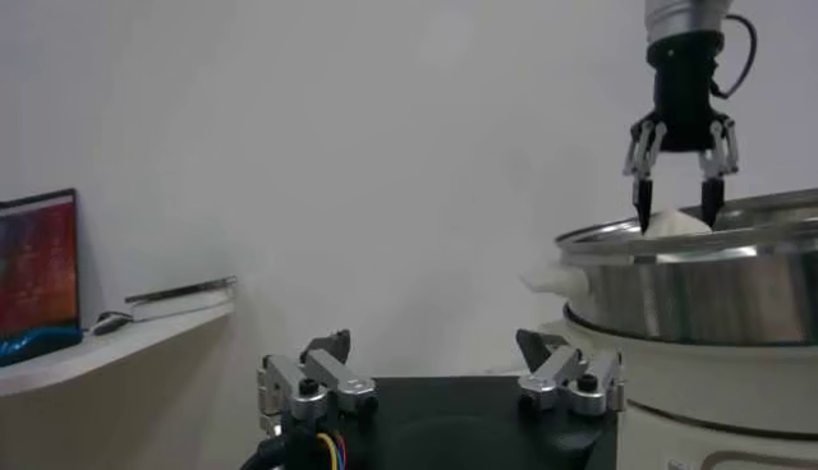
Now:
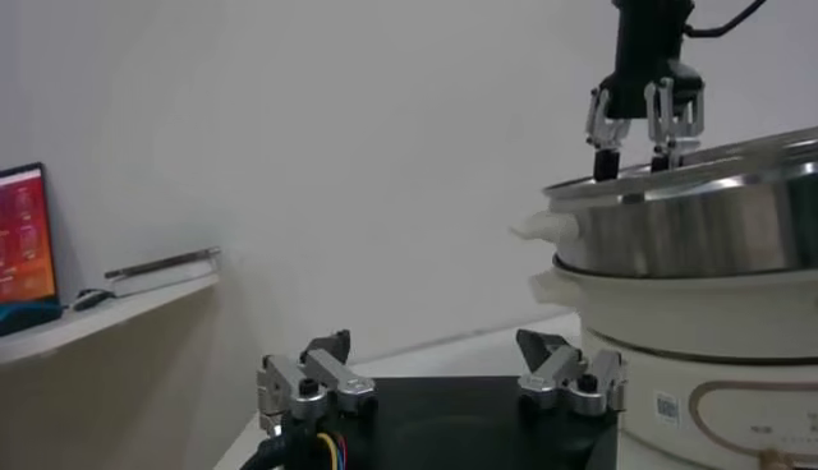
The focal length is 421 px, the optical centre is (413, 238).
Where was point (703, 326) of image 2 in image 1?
[716, 393]
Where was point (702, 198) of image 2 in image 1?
[715, 265]
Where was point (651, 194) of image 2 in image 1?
[663, 257]
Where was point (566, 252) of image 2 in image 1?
[577, 305]
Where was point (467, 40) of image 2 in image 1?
[485, 83]
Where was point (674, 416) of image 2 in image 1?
out of view
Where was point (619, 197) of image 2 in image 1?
[631, 257]
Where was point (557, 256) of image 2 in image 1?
[568, 306]
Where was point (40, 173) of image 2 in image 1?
[72, 198]
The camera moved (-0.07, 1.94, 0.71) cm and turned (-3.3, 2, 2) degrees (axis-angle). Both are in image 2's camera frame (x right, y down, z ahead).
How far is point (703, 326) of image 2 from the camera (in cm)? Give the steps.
Match in image 1: (716, 393)
Lens distortion: small
Without the rotation = (716, 393) rotated by (3.3, -2, -2) degrees = (694, 353)
Parallax in y = 353 − 326 = 27 px
Pixels from centre = 353 − 238 = 115 px
Depth = (focal length × move down − pixels from centre × move ahead) ÷ parallax = (421 × 1.94 − 115 × 0.71) ÷ 27 = (816.74 − 81.65) ÷ 27 = 735.09 ÷ 27 = 27.2 cm
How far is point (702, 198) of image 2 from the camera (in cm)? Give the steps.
Match in image 1: (715, 265)
Lens distortion: small
Without the rotation = (715, 265) rotated by (3.3, -2, -2) degrees = (693, 230)
Parallax in y = 230 − 198 = 32 px
Pixels from centre = 230 − 238 = -8 px
Depth = (focal length × move down − pixels from centre × move ahead) ÷ parallax = (421 × 1.94 − (-8) × 0.71) ÷ 32 = (816.74 − (-5.68)) ÷ 32 = 822.42 ÷ 32 = 25.7 cm
